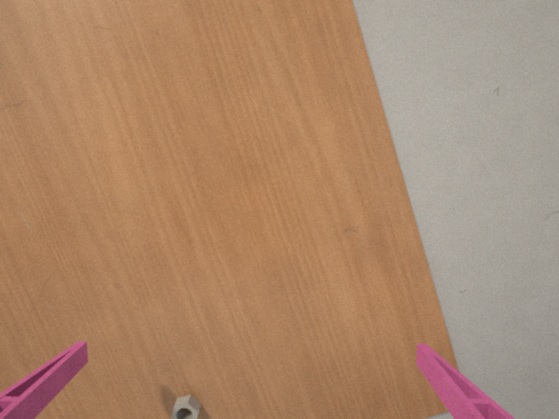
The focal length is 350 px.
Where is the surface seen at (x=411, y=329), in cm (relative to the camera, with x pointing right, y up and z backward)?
(5.1, -4.6, -13.5)

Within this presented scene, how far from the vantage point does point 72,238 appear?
0.431 ft

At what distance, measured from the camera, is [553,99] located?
12.3 cm

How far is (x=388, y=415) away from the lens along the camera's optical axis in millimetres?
141

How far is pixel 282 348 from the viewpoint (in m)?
0.137

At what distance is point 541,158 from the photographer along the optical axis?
12.6 cm

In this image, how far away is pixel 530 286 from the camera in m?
0.134

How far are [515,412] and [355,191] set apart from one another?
112 mm

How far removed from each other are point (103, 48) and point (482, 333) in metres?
0.174

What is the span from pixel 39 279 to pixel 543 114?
0.194 meters

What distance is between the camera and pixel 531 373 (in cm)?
13.9

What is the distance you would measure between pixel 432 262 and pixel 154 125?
0.374 feet

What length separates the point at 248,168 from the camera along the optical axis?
0.417 ft

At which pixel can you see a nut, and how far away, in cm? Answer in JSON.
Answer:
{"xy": [187, 404], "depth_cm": 13.5}

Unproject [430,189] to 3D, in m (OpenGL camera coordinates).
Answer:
(0.055, 0.007, -0.128)
